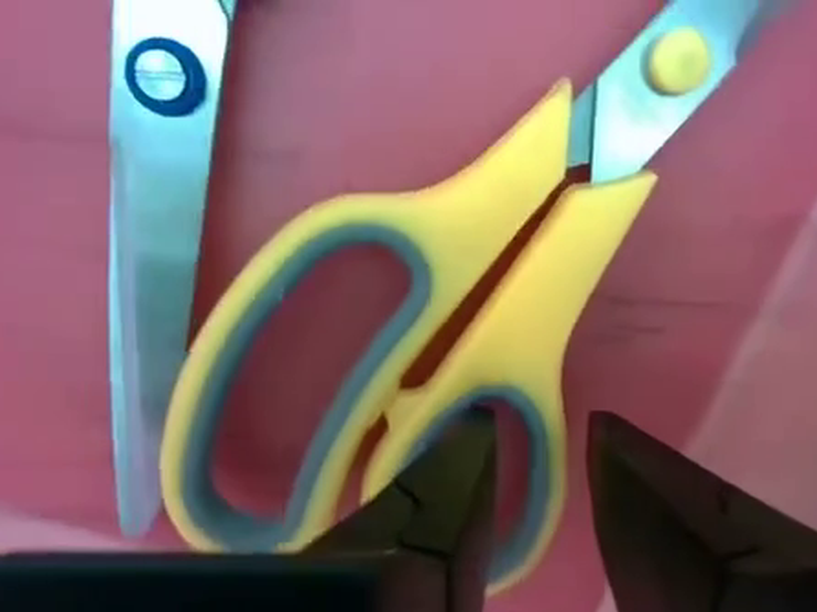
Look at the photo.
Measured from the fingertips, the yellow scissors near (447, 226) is 0.042 m away.
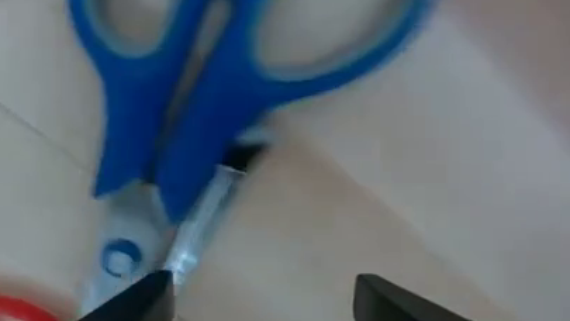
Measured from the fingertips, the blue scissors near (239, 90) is 0.048 m away.
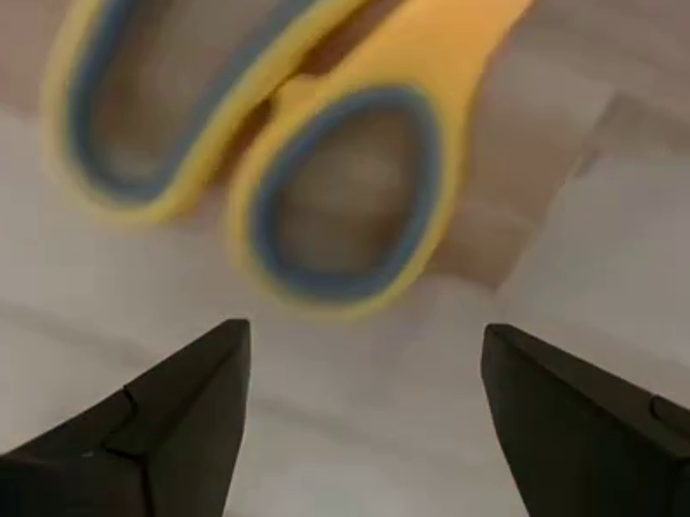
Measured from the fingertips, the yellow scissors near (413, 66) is 0.052 m away.
